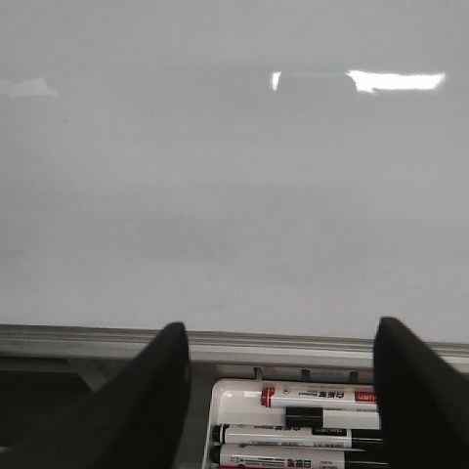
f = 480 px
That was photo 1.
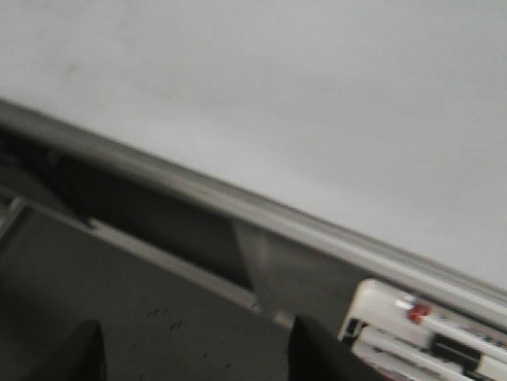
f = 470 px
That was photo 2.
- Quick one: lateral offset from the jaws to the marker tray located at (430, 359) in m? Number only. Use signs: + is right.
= 0.172
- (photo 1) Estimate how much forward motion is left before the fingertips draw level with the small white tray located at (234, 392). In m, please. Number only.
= 0.240
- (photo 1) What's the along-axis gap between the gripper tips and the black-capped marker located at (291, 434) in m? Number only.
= 0.208
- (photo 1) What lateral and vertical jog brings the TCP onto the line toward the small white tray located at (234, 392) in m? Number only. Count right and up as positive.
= [-0.041, -0.211]
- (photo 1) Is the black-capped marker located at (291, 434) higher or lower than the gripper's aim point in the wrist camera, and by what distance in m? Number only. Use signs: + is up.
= -0.226
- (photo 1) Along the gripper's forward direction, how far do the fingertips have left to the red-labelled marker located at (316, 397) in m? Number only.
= 0.230
